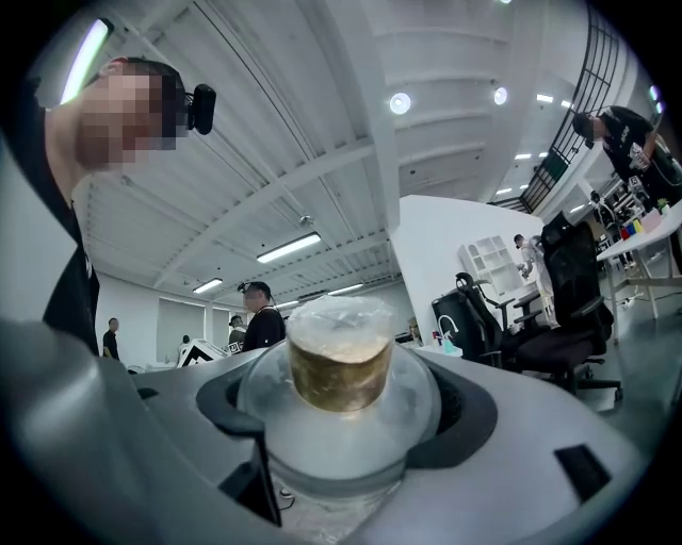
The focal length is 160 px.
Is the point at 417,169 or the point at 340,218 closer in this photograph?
the point at 340,218

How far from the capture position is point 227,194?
66.07 inches

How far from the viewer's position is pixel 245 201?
1790mm

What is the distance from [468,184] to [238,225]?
28.548 feet

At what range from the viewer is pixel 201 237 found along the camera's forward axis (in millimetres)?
2030

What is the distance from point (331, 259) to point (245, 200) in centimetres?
207.8

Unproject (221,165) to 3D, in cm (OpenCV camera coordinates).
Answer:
(-126.6, -114.7, 131.8)

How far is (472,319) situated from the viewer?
4.775ft

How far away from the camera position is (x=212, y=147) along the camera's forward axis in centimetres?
110.4

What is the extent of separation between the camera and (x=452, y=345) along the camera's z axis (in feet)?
4.027

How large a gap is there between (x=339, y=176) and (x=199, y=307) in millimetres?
5736

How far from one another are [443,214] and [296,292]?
5.099 metres

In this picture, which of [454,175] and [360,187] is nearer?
[360,187]

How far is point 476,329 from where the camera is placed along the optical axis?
140.0 cm

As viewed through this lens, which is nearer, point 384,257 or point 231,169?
point 231,169

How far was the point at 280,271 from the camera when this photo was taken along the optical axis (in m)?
3.847

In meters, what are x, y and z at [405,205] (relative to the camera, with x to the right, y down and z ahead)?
(1.640, -1.621, 3.636)
